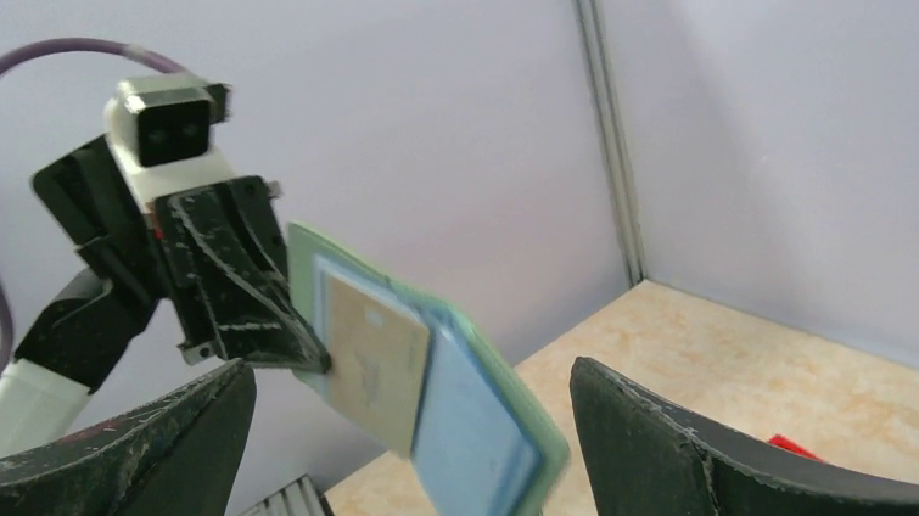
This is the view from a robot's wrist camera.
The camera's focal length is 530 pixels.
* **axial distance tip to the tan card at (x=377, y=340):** 5 cm
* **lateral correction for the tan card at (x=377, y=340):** left
